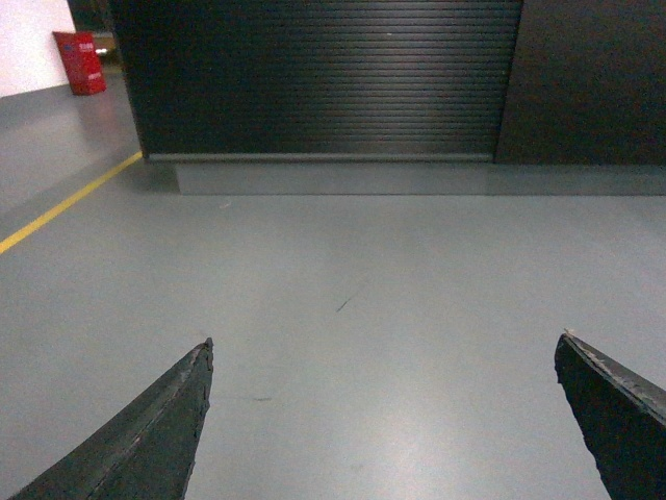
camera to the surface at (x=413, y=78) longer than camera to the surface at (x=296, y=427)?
yes
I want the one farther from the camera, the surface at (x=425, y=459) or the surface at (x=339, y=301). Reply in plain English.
Of the two, the surface at (x=425, y=459) and the surface at (x=339, y=301), the farther is the surface at (x=339, y=301).
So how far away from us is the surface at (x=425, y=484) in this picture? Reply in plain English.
The distance between the camera and the surface at (x=425, y=484) comes out to 64.3cm.
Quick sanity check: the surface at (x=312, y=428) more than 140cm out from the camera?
no
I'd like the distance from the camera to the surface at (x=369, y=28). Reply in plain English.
In camera coordinates, the surface at (x=369, y=28) has a depth of 131.7cm.
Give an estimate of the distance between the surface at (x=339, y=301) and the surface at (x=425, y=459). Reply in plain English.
The surface at (x=425, y=459) lies at a distance from the surface at (x=339, y=301) of about 49.2cm.
